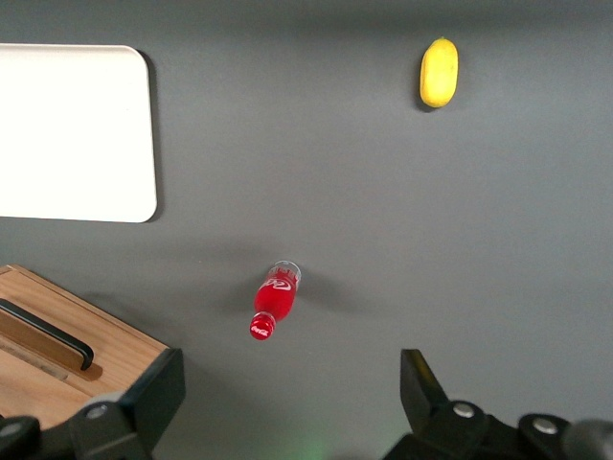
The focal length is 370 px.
depth from camera for the cream tray @ (72, 134)
In inches, please. A rough figure will do.
approx. 23 in
Let me check the distance from the red cola bottle @ (273, 300) to the cream tray @ (72, 134). In inches, please. A rough figure will do.
approx. 17 in
Need depth of the red cola bottle @ (273, 300) from the camera. In inches, please. A rough figure will do.
approx. 19 in
Which is nearest the camera out of the cabinet @ (104, 350) and the yellow lemon @ (440, 72)?
the yellow lemon
Say how far the yellow lemon @ (440, 72) is from the cabinet @ (104, 350). In inches, please. A rough figure will do.
approx. 26 in
So how far away from us is the spot at (220, 65) in this picture? In inches, please. A rough figure will do.
approx. 22 in
What distance separates the spot at (532, 279) from the spot at (83, 229)? In inches, please. A rough figure will do.
approx. 30 in
Depth reading at the spot at (349, 90)? In inches, please. A rough figure will do.
approx. 22 in
